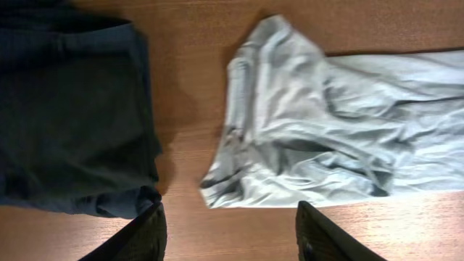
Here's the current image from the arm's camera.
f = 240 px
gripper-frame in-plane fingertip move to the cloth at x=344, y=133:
Right by 14.0 cm, down by 6.1 cm.
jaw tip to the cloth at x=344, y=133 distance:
24.6 cm.
